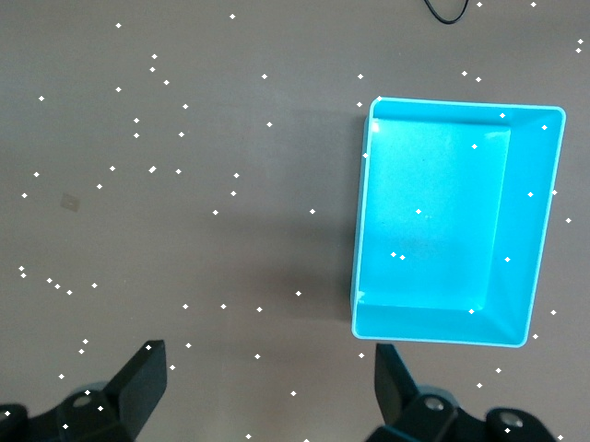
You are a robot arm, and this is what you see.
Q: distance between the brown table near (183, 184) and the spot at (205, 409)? roughly 396 millimetres
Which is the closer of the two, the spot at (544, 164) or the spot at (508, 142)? Closer: the spot at (544, 164)
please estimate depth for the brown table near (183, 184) 562 millimetres from the camera.
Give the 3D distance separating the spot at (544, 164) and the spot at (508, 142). Straight line: 85 millimetres.
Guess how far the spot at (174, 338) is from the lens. 605 millimetres or so.
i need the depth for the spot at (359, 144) It's roughly 545 millimetres from the lens.
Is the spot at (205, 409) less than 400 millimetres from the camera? nope
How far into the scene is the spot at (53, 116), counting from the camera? 550 millimetres from the camera.
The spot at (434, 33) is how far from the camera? 516 millimetres, roughly.
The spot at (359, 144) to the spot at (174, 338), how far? ~444 millimetres
